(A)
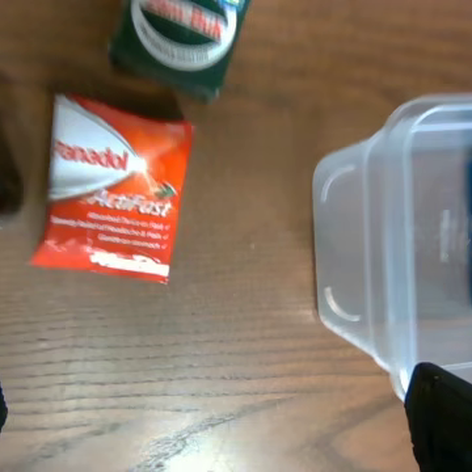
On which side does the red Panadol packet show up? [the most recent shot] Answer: left
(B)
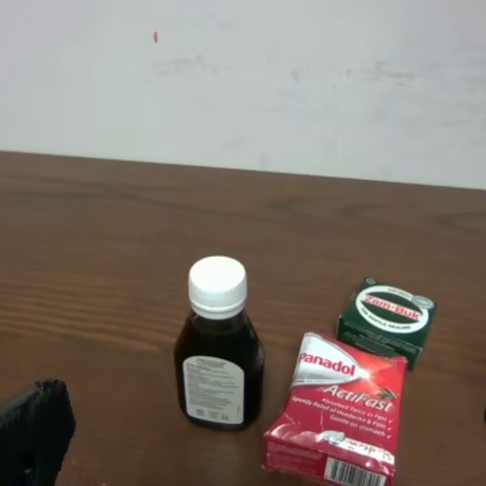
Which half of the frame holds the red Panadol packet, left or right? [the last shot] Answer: right
